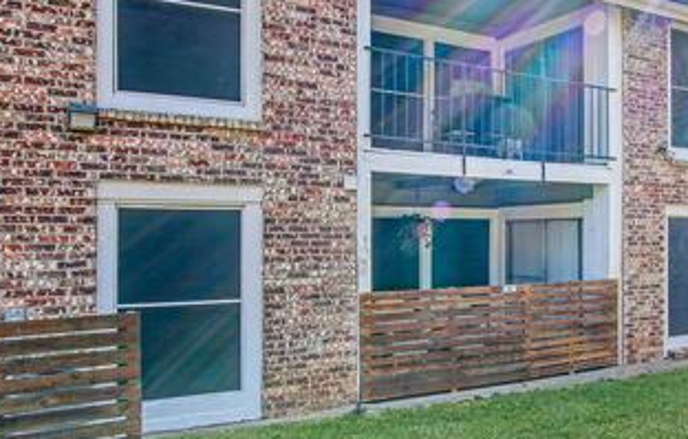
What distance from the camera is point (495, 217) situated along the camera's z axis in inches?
463

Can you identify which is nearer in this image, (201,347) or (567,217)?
(201,347)

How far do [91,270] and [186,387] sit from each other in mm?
1390

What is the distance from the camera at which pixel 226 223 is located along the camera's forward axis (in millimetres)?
6871

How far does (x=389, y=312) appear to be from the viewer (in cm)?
756

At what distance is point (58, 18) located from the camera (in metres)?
6.35

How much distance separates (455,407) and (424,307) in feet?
3.85

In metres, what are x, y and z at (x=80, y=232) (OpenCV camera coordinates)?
(-2.29, 0.13, 6.25)

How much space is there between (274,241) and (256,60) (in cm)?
181

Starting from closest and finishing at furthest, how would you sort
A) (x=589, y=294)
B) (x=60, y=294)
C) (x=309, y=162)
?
(x=60, y=294), (x=309, y=162), (x=589, y=294)

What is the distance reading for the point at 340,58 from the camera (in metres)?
7.50

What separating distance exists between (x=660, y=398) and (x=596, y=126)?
3897 mm

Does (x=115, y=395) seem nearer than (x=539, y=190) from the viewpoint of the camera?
Yes

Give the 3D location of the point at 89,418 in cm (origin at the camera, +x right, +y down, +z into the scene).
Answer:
(-175, 138, 482)

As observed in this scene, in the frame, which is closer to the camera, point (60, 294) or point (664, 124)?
point (60, 294)

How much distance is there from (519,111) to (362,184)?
3879 mm

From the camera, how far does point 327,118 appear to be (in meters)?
7.40

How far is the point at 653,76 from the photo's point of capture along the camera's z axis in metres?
9.73

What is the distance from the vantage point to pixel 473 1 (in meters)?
9.89

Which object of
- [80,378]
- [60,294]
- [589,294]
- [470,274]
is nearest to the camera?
[80,378]

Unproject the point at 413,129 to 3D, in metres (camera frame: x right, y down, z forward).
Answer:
(1.09, -1.36, 10.46)

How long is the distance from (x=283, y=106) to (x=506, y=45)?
5585 millimetres

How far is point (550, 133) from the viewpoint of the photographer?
10.0m
